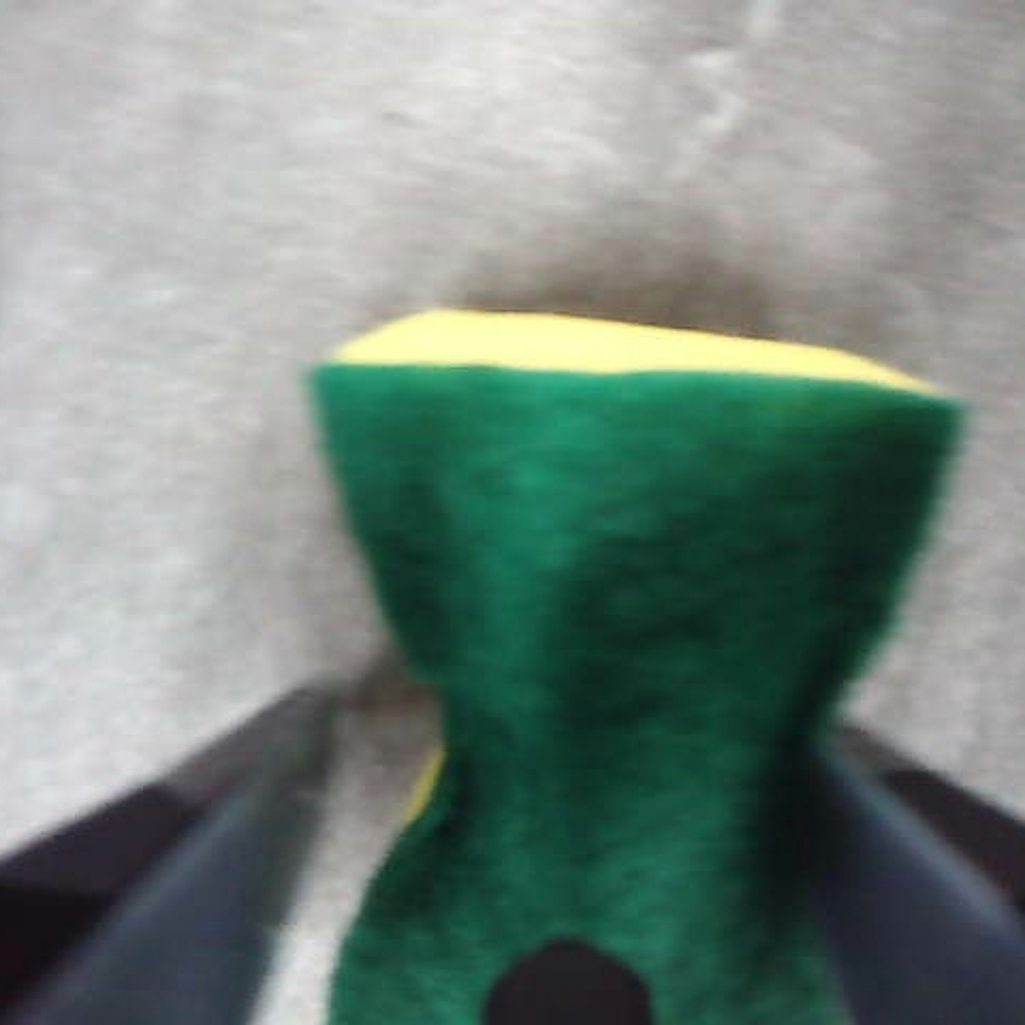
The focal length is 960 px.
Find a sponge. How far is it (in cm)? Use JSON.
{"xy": [637, 534], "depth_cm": 10.2}
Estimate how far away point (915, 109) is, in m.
0.12
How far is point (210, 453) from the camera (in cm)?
13.0
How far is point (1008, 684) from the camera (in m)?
0.13
